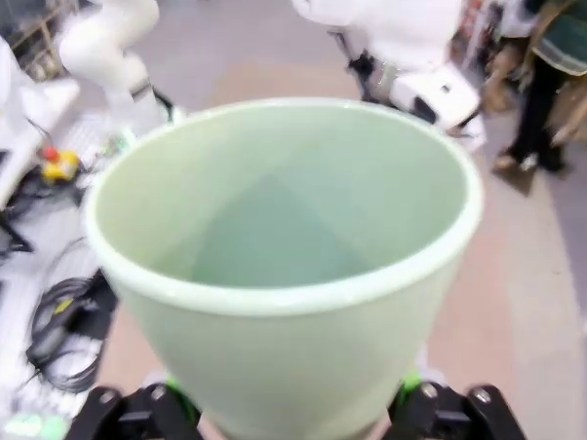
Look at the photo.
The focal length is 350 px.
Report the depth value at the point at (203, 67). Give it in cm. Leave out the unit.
221.2
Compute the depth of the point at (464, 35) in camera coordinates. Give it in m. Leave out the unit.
2.295
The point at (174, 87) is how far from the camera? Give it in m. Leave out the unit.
2.090
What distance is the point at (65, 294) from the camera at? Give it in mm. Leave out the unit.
602
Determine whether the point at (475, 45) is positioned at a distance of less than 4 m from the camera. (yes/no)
Yes
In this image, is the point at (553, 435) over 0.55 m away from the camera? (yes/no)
Yes
